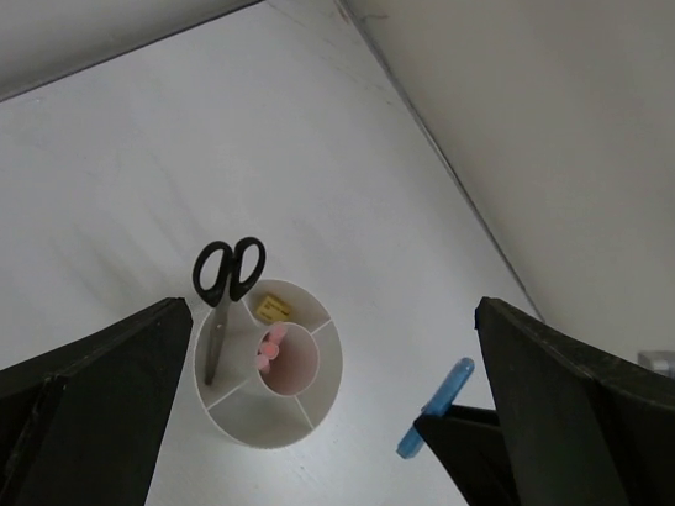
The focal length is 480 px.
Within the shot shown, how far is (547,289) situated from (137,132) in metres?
0.69

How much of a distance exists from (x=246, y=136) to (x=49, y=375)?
1.682 ft

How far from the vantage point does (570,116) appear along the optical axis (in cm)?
64.2

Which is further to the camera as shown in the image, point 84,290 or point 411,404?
point 411,404

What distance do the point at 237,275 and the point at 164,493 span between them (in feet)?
0.71

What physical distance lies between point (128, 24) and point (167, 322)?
0.49m

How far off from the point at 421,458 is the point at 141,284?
409 mm

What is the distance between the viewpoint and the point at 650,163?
613 millimetres

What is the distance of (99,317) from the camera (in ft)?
1.45

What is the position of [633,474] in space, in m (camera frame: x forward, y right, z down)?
(0.067, 0.042, 0.032)

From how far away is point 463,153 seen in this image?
0.78 m

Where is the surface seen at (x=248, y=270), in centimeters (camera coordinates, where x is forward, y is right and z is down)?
(53.6, -9.8, 2.0)

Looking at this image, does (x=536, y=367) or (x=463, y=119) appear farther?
(x=463, y=119)

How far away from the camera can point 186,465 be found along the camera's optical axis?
0.46m

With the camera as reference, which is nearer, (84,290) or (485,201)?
(84,290)

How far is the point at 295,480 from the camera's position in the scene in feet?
1.69

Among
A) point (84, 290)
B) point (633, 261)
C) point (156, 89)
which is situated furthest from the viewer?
point (633, 261)

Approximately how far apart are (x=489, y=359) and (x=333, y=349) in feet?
1.12

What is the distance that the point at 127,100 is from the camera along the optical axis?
499mm

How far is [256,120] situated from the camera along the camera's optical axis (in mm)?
585

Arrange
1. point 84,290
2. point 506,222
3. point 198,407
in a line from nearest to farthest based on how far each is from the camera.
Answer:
point 84,290 < point 198,407 < point 506,222

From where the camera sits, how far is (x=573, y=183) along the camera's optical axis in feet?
2.27

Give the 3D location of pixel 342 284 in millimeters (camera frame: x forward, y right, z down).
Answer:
(607, 7, 39)
